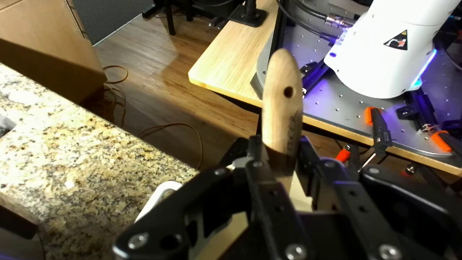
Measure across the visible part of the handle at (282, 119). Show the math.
Real size ~ 2.2 cm
Endpoints: (261, 119), (301, 120)
Apparent size = sqrt((301 - 261)**2 + (120 - 119)**2) = 40 px
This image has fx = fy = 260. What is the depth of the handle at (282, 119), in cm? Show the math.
Depth = focal length * real size / apparent size = 260 * 2.2 / 40 = 14.3 cm
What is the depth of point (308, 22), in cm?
60.3
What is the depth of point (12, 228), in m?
0.296
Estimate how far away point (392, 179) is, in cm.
11.4
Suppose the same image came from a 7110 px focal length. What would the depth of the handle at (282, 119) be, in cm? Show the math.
Depth = focal length * real size / apparent size = 7110 * 2.2 / 40 = 391.1 cm
